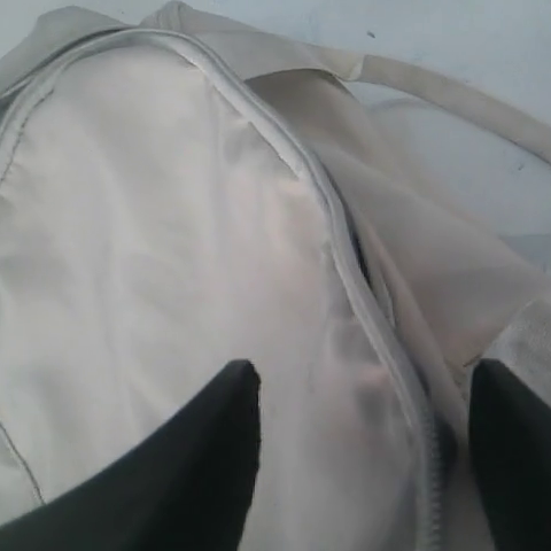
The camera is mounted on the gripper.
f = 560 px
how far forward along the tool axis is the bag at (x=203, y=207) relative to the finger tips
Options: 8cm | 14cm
14cm
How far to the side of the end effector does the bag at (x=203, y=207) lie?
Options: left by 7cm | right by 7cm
left by 7cm
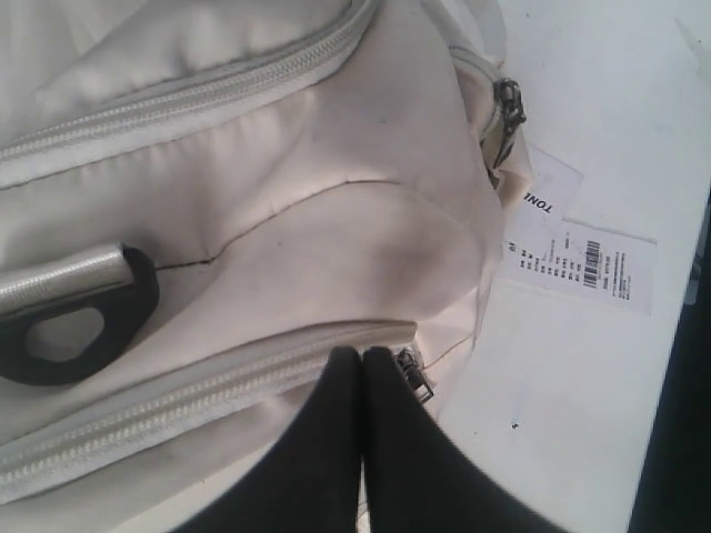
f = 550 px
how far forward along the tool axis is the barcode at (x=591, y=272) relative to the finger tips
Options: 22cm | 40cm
22cm
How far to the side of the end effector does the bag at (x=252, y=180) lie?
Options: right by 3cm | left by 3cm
left by 3cm
